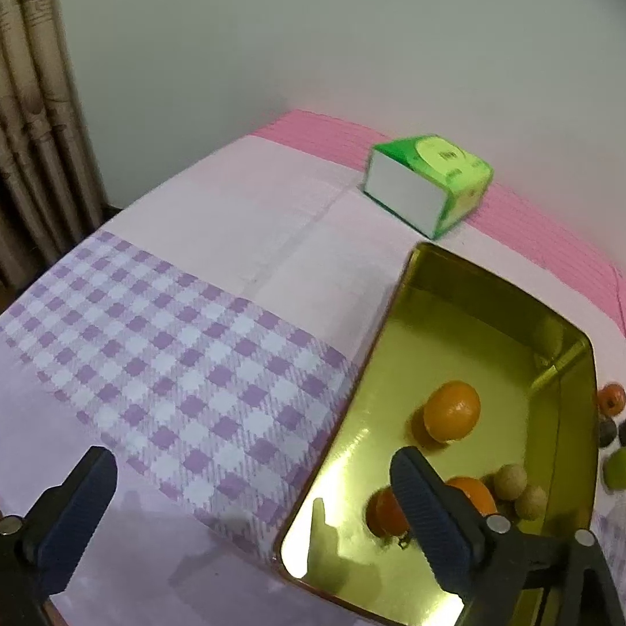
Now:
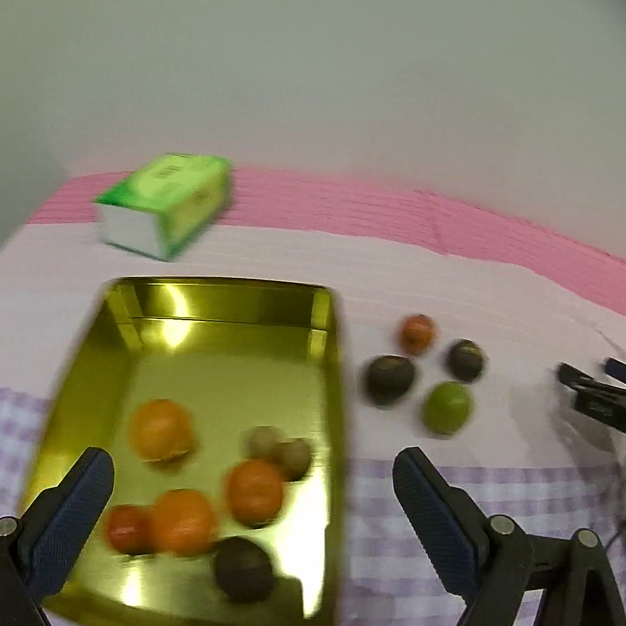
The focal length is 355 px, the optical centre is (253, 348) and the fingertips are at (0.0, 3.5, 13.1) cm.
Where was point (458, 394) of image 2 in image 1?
out of view
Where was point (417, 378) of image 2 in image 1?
[614, 437]
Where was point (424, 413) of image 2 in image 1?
[608, 468]
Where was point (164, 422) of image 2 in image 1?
[467, 409]
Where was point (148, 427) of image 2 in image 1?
[454, 409]
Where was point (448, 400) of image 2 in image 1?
out of view
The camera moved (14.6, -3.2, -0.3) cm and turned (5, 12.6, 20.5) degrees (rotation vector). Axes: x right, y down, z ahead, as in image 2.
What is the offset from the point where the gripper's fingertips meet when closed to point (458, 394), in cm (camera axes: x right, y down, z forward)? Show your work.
In image 1: out of view, so can't triangulate
Estimated depth: about 20.8 cm
Right of the camera: about 13.7 cm
Down from the camera: about 3.1 cm
Offset = (right, down, depth) - fingertips = (13.7, 3.1, 20.8) - (0.0, 3.5, 13.1) = (13.7, -0.4, 7.7) cm
Between the fingers? no
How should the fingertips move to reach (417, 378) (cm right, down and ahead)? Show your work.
In image 1: (614, 437)
Lens distortion: too large to triangulate
Estimated depth: about 23.0 cm
Right of the camera: about 11.5 cm
Down from the camera: about 2.1 cm
Offset = (right, down, depth) - fingertips = (11.5, 2.1, 23.0) - (0.0, 3.5, 13.1) = (11.5, -1.4, 9.9) cm
Between the fingers? no
